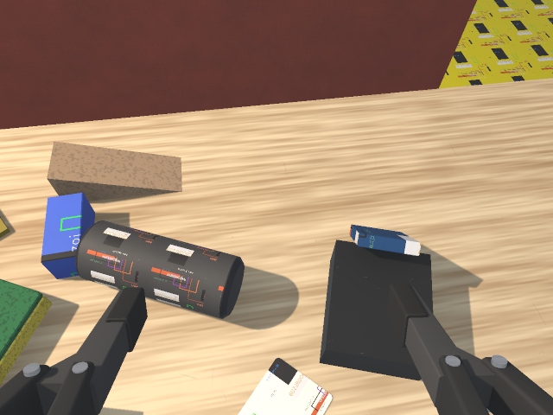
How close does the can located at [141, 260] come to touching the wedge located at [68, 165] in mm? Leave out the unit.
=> 50
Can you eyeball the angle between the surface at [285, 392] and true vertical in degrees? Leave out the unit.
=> 90
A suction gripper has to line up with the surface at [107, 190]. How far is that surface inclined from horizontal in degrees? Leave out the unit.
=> 90
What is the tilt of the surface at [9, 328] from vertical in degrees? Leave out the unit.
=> 89
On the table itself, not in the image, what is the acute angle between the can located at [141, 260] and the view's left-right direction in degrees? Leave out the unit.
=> 16
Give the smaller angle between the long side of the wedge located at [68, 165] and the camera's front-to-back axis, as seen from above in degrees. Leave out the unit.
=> 79
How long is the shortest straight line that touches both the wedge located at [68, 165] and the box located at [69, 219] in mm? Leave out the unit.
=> 15
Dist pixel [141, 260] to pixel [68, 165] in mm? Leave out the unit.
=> 144
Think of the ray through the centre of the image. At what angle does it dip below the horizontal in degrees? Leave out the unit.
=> 56
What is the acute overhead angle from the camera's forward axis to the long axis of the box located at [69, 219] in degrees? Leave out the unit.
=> 14
